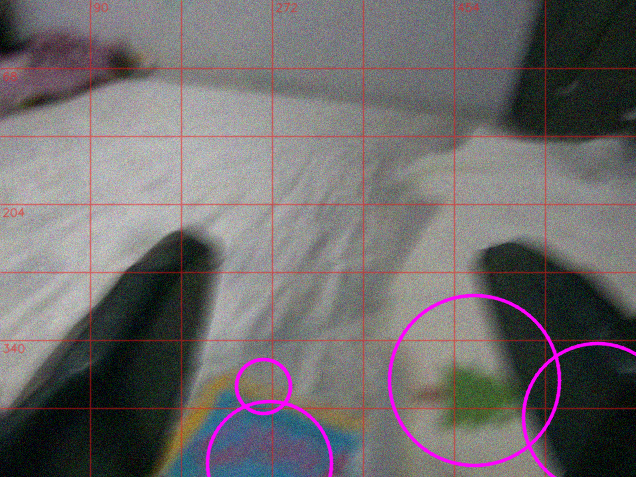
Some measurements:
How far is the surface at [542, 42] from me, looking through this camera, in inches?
about 41.3 in
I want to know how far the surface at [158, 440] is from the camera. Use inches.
about 2.8 in
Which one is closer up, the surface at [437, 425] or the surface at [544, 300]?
the surface at [544, 300]
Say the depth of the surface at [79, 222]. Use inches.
about 23.5 in
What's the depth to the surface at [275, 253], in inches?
about 21.9 in
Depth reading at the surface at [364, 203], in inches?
about 28.1 in
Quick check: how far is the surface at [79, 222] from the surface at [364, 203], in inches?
about 17.7 in
